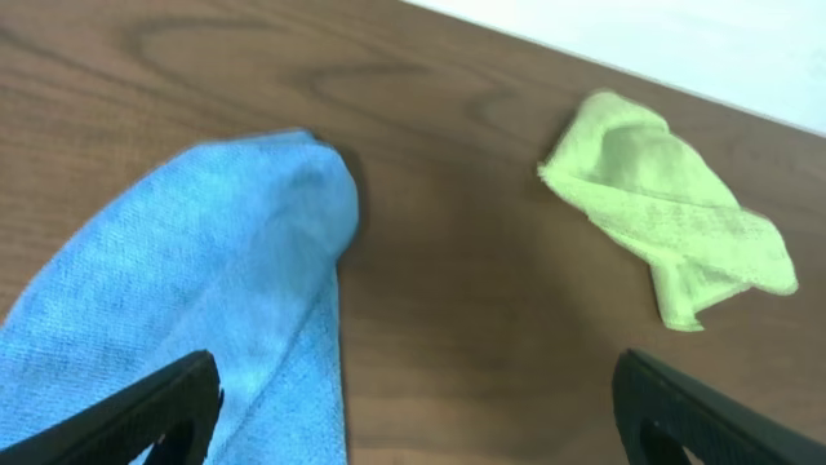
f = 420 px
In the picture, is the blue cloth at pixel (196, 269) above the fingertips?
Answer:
yes
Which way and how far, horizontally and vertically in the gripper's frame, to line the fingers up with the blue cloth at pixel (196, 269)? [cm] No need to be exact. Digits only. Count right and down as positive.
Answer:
-11, 4
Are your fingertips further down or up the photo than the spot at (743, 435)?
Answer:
up
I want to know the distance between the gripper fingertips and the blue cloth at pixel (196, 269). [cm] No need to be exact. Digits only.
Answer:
17
